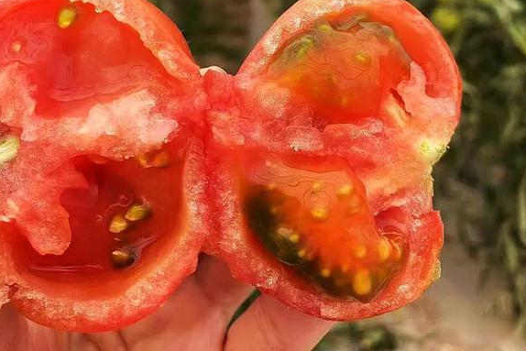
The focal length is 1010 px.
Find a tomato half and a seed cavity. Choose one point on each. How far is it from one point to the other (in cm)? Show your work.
Tomato half: pixel (341, 150), depth ≈ 21.4 cm
Seed cavity: pixel (319, 235), depth ≈ 20.8 cm
Gap across the image ≈ 1.8 cm
Depth gap = 21.4 - 20.8 = 0.6 cm
Straight-line distance = √(gap across the image² + depth gap²) = √(1.8² + 0.6²) = 1.9 cm
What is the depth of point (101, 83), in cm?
21.2
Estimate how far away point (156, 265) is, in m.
0.21
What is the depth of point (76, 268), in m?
0.21
